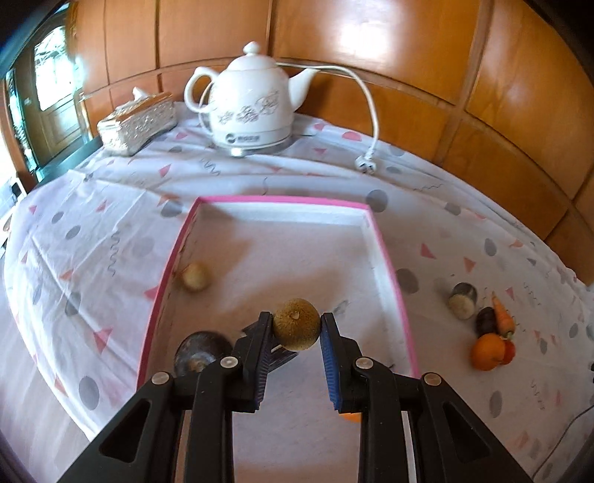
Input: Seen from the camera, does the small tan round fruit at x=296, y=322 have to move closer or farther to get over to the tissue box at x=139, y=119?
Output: farther
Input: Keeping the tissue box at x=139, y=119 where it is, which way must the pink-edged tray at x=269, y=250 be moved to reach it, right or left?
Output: left
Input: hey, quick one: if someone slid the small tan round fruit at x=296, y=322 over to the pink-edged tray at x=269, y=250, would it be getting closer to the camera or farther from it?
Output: farther
